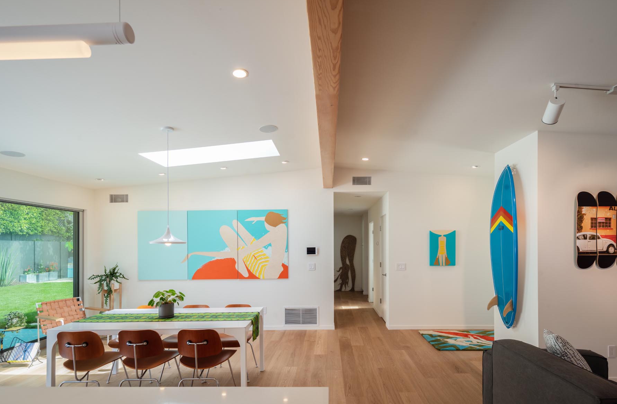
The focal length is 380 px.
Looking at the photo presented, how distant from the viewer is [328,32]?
5.64 ft

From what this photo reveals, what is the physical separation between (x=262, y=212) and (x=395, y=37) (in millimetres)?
4637

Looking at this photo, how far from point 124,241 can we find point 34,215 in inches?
58.9

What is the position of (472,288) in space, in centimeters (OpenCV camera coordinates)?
(277, 146, 654)

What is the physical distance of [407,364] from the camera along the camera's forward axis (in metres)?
4.69

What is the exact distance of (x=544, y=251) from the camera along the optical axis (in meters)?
3.85

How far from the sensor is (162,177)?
6326 mm

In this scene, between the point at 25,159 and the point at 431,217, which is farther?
the point at 431,217

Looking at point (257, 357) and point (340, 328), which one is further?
point (340, 328)

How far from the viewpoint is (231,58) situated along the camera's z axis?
8.66 feet

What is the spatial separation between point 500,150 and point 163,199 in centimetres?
534

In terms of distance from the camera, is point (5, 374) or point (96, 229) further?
point (96, 229)

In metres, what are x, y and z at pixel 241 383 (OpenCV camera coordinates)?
(-0.64, 1.71, 3.60)

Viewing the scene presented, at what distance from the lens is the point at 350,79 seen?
121 inches

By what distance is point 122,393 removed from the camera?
1438 millimetres

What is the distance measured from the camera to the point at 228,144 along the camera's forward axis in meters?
4.77

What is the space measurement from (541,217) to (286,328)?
4287 millimetres

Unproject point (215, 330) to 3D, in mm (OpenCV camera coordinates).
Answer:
(-882, 1221, 3617)

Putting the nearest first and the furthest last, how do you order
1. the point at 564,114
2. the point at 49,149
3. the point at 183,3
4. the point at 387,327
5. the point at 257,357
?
the point at 183,3 < the point at 564,114 < the point at 49,149 < the point at 257,357 < the point at 387,327

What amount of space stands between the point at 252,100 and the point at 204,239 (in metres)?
3.78

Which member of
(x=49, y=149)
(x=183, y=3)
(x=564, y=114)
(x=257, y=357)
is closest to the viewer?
(x=183, y=3)

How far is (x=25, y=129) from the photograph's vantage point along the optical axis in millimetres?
3506

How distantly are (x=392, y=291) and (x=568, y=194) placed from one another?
10.9 ft
